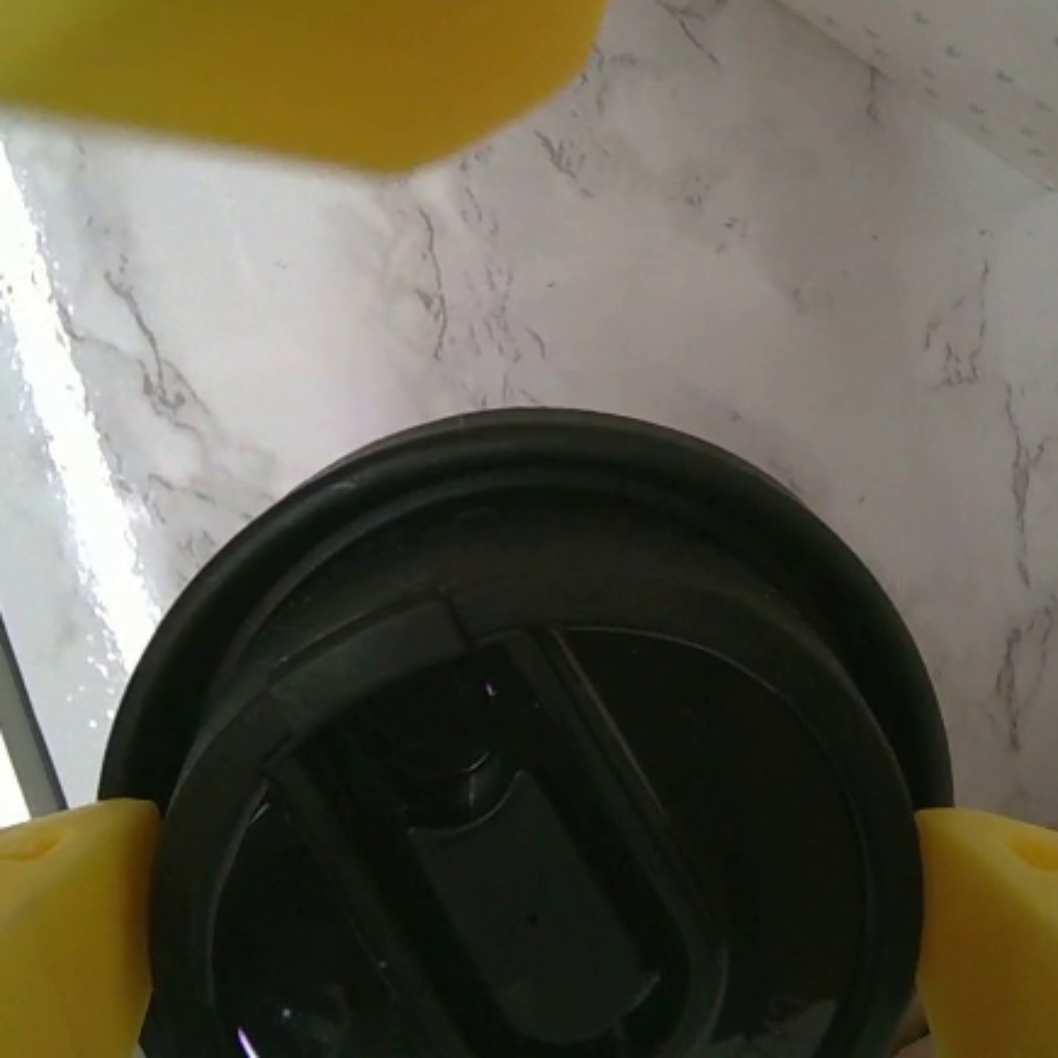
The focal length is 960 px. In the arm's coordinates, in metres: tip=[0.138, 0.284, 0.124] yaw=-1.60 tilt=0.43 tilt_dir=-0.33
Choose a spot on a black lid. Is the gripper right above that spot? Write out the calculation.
Black lid: pixel (507, 735)
Where the gripper would land: (534, 846)
Error right in the picture ≈ -0.004 m
Error up in the picture ≈ 0.015 m
Picture right, in the arm's axes = (cos(yaw), sin(yaw)) = (cos(-1.60), sin(-1.60)) = (-0.029, -1.000)
Picture up, in the arm's axes = (-sin(yaw), cos(yaw)) = (1.000, -0.029)
Move = error right · picture right + error up · picture up = -0.004 · (-0.029, -1.000) + 0.015 · (1.000, -0.029) = (0.015, 0.004) m
New position = tip + move = (0.138, 0.284) + (0.015, 0.004) = (0.153, 0.288) m
Length of the move = √(0.015² + 0.004²) = 0.016 m
Lined up (within 0.02 m)? 0.016 < 0.02, so yes
